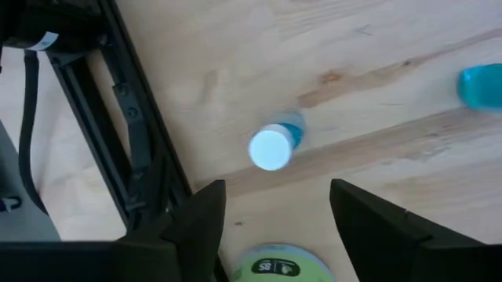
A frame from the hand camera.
<question>Fingertips: closer than 70 mm to the white cap? (yes/no)</question>
<answer>Yes</answer>
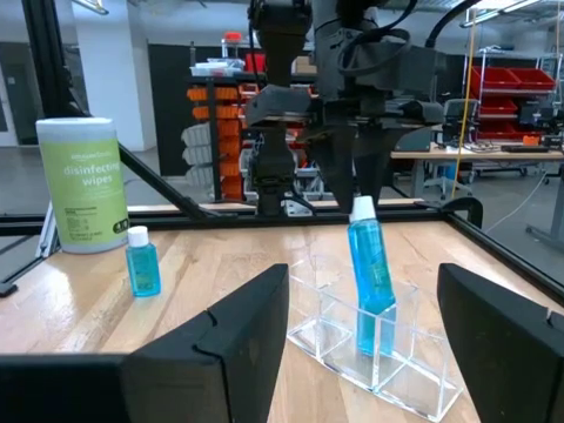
<question>Fingertips: closer than 97 mm to the white cap at (363, 209)? (yes/no)</question>
<answer>No</answer>
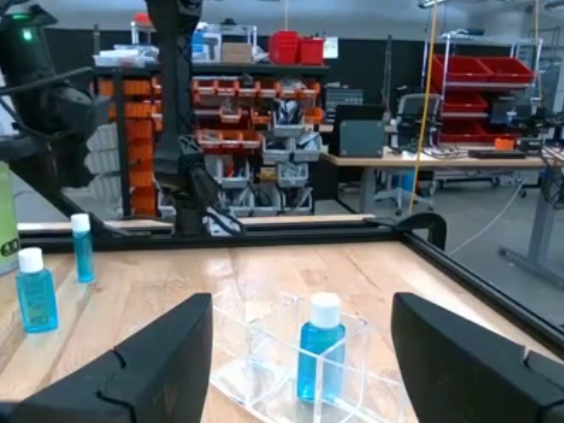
<question>Fingertips: closer than 600 mm to the white cap at (323, 301)? (yes/no)</question>
<answer>Yes</answer>
